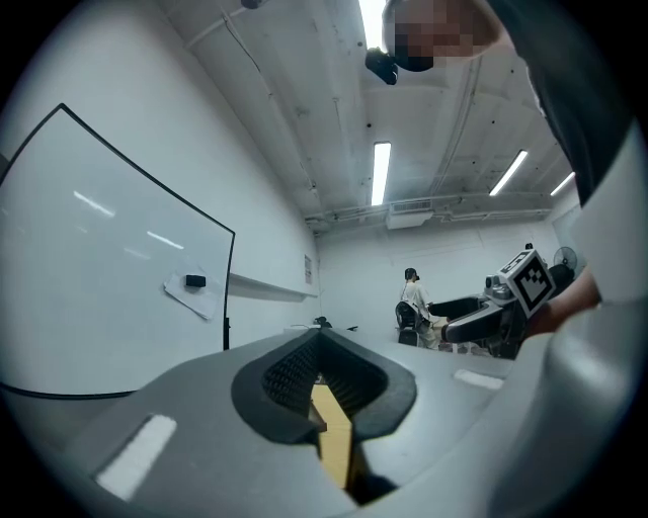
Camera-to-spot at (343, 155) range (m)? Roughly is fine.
2.3

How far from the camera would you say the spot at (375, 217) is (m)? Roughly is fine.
4.1

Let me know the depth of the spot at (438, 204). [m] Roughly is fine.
3.2

